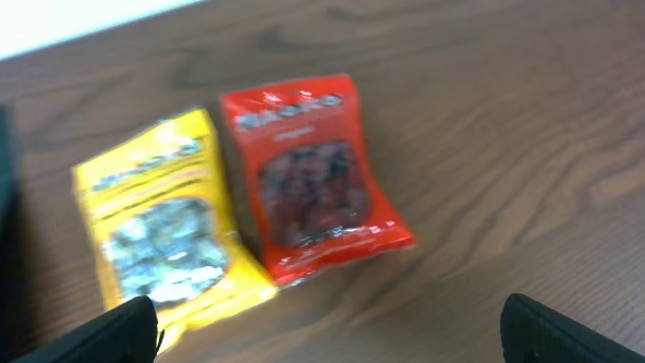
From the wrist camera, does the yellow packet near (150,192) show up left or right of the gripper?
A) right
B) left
B
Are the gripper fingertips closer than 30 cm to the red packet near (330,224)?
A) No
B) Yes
B
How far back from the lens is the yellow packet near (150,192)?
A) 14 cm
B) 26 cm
B
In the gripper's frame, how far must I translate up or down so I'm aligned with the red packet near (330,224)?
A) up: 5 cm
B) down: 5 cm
B
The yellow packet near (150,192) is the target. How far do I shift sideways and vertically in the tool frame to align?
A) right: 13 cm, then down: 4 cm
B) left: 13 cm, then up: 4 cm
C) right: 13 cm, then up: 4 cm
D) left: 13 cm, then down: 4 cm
D
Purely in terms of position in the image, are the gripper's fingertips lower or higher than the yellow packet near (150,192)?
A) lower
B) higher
A
